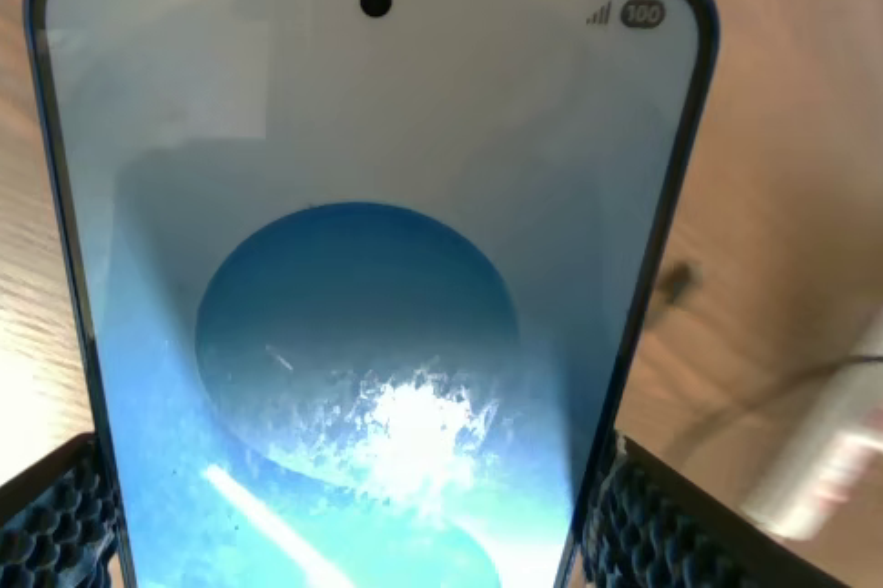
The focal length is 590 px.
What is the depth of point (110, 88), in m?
0.063
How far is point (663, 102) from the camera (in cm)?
6.4
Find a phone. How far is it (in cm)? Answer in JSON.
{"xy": [372, 130], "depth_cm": 6.5}
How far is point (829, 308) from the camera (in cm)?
40.9
